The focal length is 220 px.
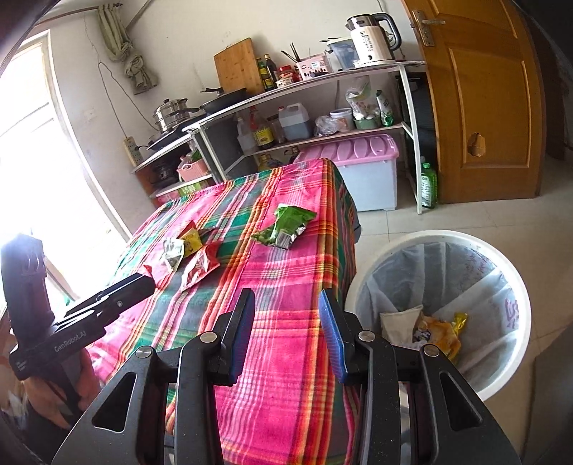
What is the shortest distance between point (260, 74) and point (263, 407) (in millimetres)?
1447

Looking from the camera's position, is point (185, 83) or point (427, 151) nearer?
point (427, 151)

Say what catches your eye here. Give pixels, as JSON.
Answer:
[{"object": "white bin", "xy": [516, 286]}]

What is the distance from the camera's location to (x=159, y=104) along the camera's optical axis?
53.11 inches

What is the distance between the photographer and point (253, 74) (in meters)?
1.034

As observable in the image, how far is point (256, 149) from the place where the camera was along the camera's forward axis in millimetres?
1302

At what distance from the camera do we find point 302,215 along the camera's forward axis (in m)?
0.298

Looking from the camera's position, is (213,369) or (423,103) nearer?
(213,369)

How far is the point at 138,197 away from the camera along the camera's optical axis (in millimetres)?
1350

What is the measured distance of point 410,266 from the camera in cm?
29.6

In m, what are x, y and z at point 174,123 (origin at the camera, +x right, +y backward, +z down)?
(-0.709, -1.139, -0.749)

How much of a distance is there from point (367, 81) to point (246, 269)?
42.56 inches

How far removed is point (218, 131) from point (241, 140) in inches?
6.29

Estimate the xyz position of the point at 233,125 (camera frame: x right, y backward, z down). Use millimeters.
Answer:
(-337, -1282, -756)

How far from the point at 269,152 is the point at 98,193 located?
4.110ft

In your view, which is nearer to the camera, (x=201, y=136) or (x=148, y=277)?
(x=148, y=277)

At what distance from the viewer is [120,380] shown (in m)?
0.047

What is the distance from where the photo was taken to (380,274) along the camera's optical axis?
0.284m
